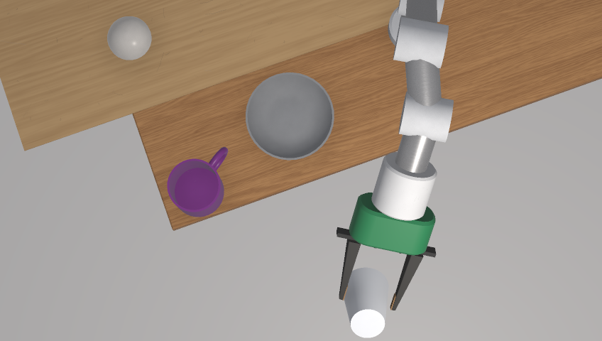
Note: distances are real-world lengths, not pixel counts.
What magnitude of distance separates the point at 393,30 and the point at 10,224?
99.3 cm

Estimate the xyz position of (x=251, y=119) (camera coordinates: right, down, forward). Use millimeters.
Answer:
(-75, -77, 2022)

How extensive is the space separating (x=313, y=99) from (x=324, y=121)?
0.130 feet

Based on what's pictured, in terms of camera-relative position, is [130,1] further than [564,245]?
No

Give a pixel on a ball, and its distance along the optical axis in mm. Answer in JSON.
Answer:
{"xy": [129, 38], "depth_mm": 1991}

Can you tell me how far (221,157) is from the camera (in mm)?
2006

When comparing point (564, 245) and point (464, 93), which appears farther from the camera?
point (564, 245)

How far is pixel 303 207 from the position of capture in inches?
103.75

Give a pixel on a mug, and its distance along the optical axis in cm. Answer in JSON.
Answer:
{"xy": [197, 185], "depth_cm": 202.9}

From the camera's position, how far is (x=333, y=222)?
2.632 metres

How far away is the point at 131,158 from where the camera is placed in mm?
2648

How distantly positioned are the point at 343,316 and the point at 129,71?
79.0cm

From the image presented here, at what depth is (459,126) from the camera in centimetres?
204.3

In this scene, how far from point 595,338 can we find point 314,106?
0.898 m

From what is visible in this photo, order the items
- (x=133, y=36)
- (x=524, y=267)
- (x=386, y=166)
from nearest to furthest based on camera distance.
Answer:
1. (x=386, y=166)
2. (x=133, y=36)
3. (x=524, y=267)

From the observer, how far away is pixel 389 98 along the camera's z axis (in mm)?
2048

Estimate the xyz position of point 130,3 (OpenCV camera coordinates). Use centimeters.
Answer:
(-26.5, -25.9, 206.5)

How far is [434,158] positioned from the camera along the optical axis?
2.646m

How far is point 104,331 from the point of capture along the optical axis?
8.554 feet
